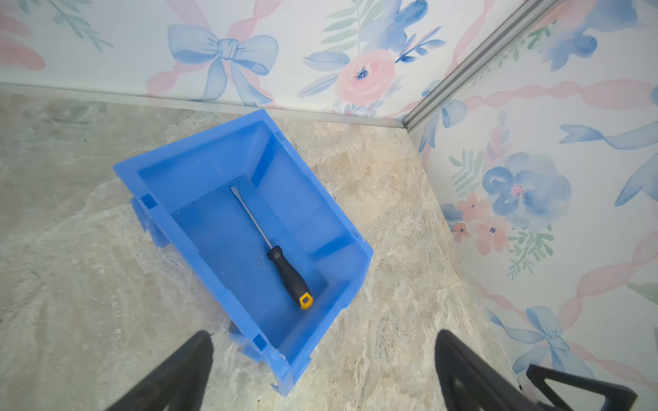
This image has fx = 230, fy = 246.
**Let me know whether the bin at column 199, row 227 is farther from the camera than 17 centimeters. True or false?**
True

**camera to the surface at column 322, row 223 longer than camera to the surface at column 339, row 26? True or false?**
False

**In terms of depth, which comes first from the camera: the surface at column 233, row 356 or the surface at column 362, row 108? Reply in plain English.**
Comparing how far the surface at column 233, row 356 and the surface at column 362, row 108 are from the camera, the nearer is the surface at column 233, row 356.

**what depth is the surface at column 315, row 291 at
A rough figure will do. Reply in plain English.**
From where the picture was taken, the surface at column 315, row 291 is about 32 centimeters away.

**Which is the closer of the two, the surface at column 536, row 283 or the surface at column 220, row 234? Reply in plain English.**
Between the surface at column 220, row 234 and the surface at column 536, row 283, the nearer to the camera turns out to be the surface at column 220, row 234.

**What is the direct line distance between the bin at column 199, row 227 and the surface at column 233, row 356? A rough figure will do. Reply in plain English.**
The distance of the bin at column 199, row 227 from the surface at column 233, row 356 is about 14 centimeters.

